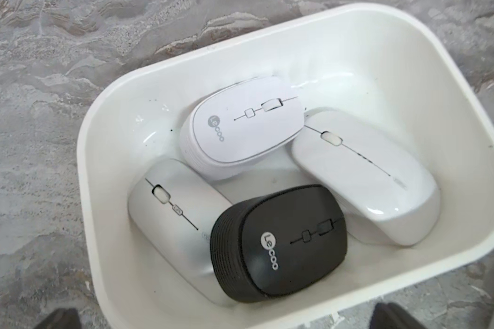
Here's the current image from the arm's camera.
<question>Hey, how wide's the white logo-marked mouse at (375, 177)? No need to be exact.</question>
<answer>0.06 m</answer>
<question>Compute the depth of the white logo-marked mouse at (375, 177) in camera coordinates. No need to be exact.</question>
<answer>0.21 m</answer>
